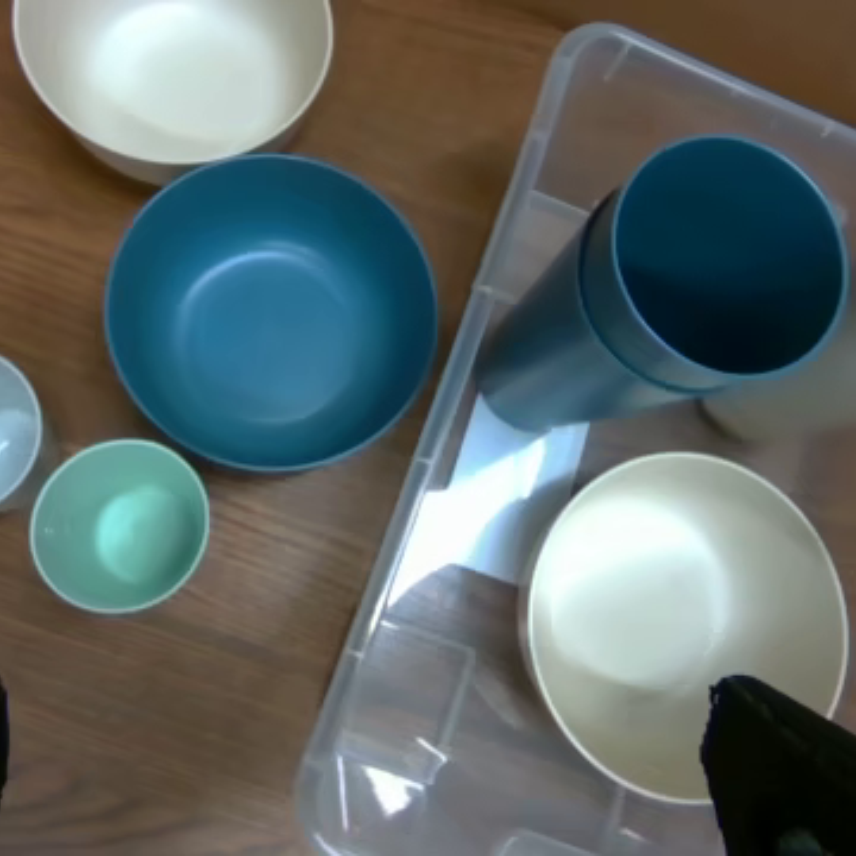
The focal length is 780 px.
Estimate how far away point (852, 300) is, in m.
0.339
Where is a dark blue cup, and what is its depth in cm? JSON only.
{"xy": [697, 272], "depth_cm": 33.2}
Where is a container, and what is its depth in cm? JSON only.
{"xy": [443, 773], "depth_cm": 42.0}
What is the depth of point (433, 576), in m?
0.439
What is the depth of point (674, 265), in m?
0.336
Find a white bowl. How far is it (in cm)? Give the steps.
Position in the image: (681, 595)
Opposite edges: (553, 710), (809, 528)
Apparent size = √((809 - 553)² + (710 - 528)²) = 314 px
Actual size ≈ 16.8 cm
Depth = focal length × actual size / apparent size = 780 × 16.8 / 314 = 41.7 cm
